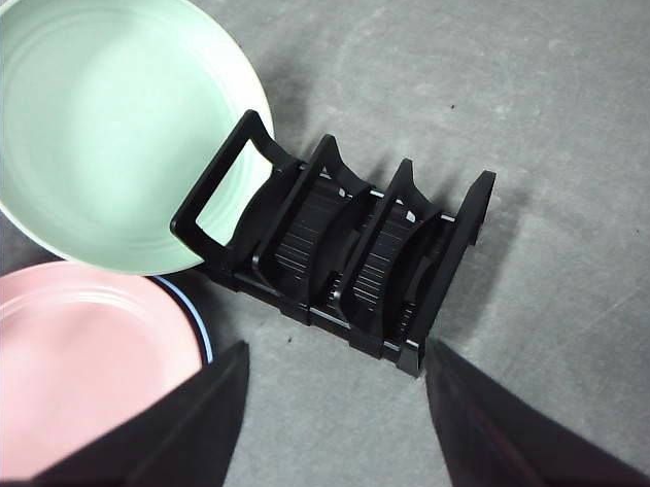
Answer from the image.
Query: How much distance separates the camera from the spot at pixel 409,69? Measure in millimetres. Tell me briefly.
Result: The depth of the spot at pixel 409,69 is 423 millimetres.
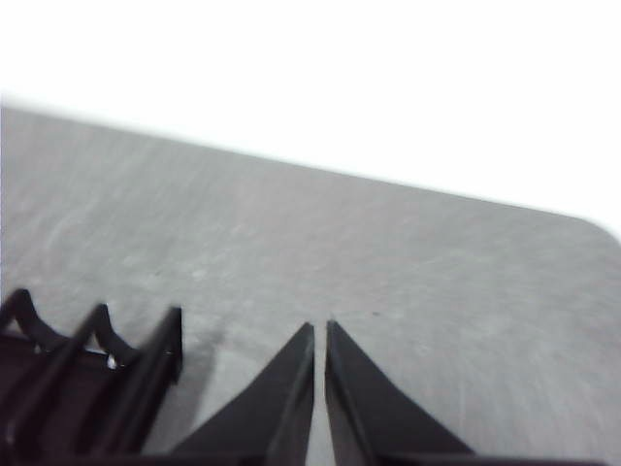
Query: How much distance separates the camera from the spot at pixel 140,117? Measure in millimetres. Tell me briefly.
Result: The depth of the spot at pixel 140,117 is 654 millimetres.
